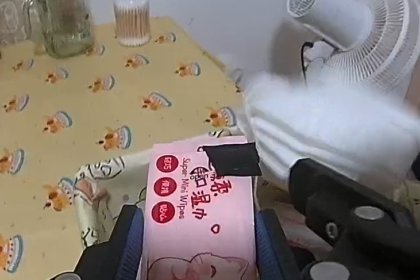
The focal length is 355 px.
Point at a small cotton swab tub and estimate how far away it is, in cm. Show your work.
Pixel: (132, 20)
Edge pixels: (114, 21), (150, 19)
Apparent span = √((150 − 114)² + (21 − 19)²) = 36 px
Actual span ≈ 5.7 cm
Depth = focal length × actual span / apparent span = 355 × 5.7 / 36 = 56.2 cm
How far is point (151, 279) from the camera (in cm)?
11.0
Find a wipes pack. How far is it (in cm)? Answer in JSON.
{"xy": [200, 262], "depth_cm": 11.1}
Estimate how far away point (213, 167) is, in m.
0.13
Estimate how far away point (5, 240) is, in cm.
25.7
